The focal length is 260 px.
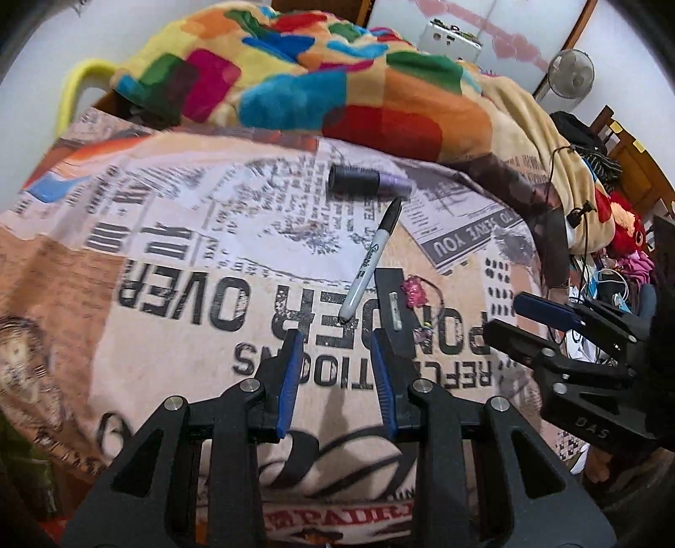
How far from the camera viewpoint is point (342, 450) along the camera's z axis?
13.7 centimetres

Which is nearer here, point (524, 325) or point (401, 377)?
point (401, 377)

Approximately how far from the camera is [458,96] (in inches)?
12.09

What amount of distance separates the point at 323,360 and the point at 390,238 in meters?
0.12

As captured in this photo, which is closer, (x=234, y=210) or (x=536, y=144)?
(x=234, y=210)

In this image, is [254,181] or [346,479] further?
[254,181]

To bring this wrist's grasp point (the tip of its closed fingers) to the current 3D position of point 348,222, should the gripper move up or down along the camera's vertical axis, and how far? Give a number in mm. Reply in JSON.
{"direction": "up", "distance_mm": 75}

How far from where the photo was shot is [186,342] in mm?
149

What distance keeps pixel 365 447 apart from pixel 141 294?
193mm

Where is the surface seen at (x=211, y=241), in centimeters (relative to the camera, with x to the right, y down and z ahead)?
(-9.7, -2.3, 18.4)

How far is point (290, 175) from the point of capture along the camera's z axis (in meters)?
0.23

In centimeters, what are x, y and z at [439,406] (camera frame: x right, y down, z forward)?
(3.0, 4.0, 6.5)

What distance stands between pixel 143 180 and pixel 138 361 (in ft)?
0.58

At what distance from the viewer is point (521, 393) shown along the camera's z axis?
17.2 centimetres

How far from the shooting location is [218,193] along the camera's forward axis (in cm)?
20.5

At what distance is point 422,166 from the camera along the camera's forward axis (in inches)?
12.04

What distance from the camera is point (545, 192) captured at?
0.32 metres

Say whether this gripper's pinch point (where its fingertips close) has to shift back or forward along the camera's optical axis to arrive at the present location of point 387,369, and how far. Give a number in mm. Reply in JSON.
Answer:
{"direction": "back", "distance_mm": 44}

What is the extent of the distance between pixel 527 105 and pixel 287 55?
20.73 inches

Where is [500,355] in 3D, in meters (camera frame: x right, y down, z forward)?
(0.144, 0.073, 0.187)

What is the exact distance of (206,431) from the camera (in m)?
0.06

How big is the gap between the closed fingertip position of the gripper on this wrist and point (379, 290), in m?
0.07

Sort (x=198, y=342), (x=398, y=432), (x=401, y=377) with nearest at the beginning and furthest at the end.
(x=398, y=432) → (x=401, y=377) → (x=198, y=342)

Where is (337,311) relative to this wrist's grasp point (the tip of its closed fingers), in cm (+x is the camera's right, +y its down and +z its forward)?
(0.0, -0.7, 4.8)

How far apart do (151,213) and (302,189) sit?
0.14 m

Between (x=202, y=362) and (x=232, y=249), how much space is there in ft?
0.28

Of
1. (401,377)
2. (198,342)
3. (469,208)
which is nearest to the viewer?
(401,377)
